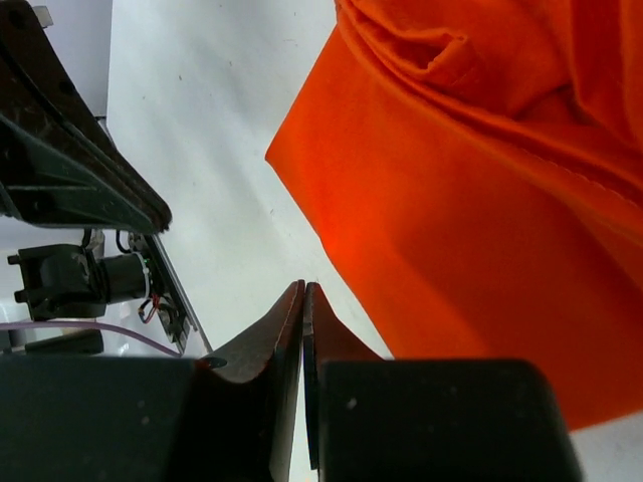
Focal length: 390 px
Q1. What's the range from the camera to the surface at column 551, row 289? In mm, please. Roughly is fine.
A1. Around 130 millimeters

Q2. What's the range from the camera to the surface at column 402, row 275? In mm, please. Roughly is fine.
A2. Around 180 millimeters

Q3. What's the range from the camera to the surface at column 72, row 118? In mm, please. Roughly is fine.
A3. Around 191 millimeters

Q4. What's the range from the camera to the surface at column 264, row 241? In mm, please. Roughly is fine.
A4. Around 313 millimeters

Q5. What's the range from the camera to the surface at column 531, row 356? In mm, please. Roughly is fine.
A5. Around 138 millimeters

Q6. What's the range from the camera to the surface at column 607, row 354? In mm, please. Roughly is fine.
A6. Around 119 millimeters

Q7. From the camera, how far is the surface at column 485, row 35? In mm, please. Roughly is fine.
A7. Around 135 millimeters

